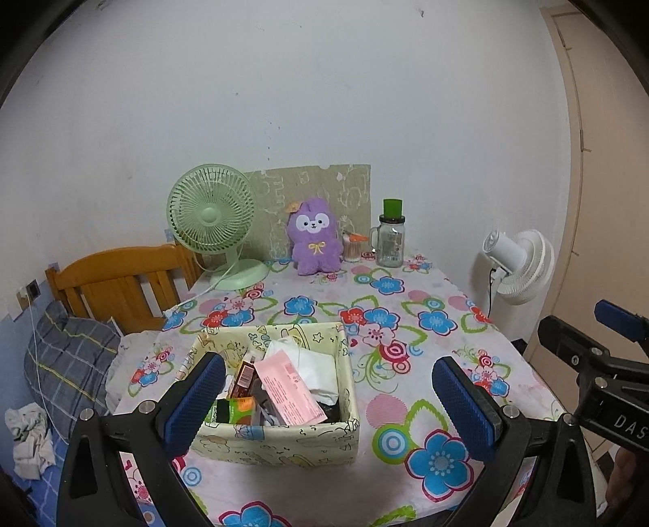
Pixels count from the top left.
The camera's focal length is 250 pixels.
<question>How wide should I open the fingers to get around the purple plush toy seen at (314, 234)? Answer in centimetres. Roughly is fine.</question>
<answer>13</answer>
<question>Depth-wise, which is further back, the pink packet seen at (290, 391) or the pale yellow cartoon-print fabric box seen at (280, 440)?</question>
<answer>pink packet</answer>
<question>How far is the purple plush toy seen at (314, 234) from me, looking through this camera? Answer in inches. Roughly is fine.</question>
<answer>26</answer>
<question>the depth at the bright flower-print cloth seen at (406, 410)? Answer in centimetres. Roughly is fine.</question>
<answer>29</answer>
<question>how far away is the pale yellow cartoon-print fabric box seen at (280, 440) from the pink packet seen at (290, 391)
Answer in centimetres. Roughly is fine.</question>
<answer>6</answer>
